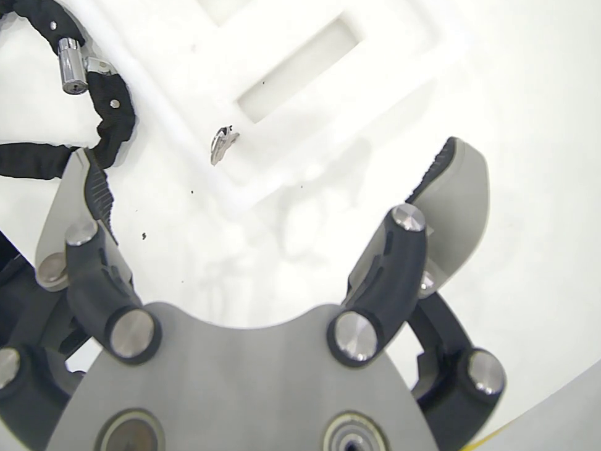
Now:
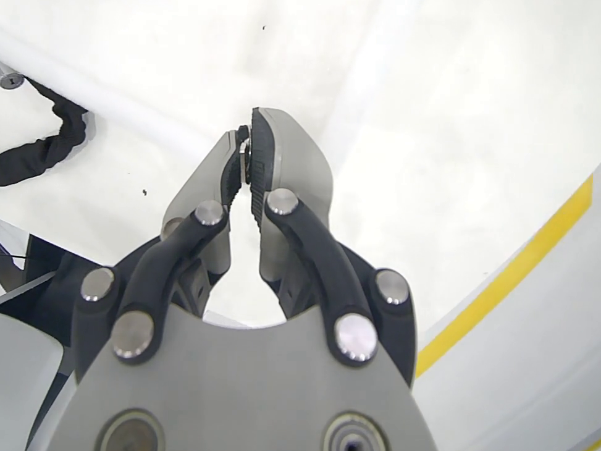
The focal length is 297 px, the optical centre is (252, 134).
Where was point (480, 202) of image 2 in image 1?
hidden
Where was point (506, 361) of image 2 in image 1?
out of view
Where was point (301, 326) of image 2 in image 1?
on the gripper
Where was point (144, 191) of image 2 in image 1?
[144, 235]
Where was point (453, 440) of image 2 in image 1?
out of view
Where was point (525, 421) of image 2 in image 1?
out of view
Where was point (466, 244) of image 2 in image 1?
hidden
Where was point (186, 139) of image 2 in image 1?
[211, 198]
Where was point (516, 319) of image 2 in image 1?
out of view
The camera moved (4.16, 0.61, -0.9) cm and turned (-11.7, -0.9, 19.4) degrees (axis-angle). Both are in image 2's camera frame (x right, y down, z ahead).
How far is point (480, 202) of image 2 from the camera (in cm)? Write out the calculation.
Same point in image 1: hidden, so can't triangulate
Depth by eye ≈ 27.8 cm
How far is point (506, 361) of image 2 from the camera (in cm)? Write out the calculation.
Same point in image 1: out of view, so can't triangulate
Depth by eye ≈ 117.1 cm
